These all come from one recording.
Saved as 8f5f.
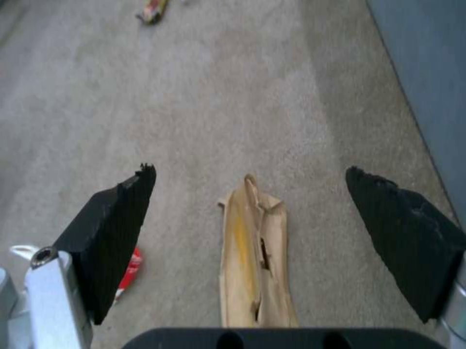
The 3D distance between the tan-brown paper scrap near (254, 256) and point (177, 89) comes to 34.3 centimetres.
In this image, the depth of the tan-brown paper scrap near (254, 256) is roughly 26.1 centimetres.
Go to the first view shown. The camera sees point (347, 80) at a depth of 40.7 centimetres.
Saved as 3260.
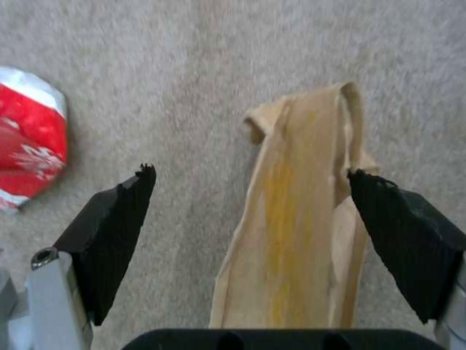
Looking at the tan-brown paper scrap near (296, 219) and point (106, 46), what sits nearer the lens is the tan-brown paper scrap near (296, 219).
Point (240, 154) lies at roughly 17.2 centimetres from the camera.
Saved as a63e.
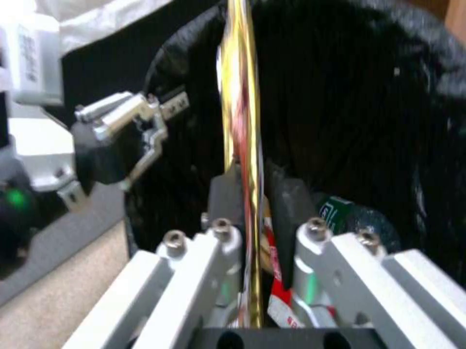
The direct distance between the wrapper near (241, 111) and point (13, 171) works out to 15.2 centimetres.
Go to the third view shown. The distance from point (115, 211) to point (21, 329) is 25.2 centimetres.
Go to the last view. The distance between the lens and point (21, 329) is 50.1 centimetres.
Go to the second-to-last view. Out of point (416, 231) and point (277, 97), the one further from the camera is point (277, 97).
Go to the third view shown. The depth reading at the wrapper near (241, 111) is 12.5 centimetres.
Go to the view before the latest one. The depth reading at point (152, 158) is 17.6 centimetres.
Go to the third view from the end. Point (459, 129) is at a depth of 25.9 centimetres.
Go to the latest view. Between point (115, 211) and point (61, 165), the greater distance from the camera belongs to point (115, 211).
